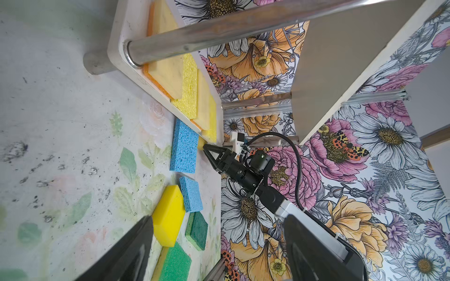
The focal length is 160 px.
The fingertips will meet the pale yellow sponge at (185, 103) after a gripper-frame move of 6.2 centimeters to the left, 0.9 centimeters up and 21.2 centimeters forward.
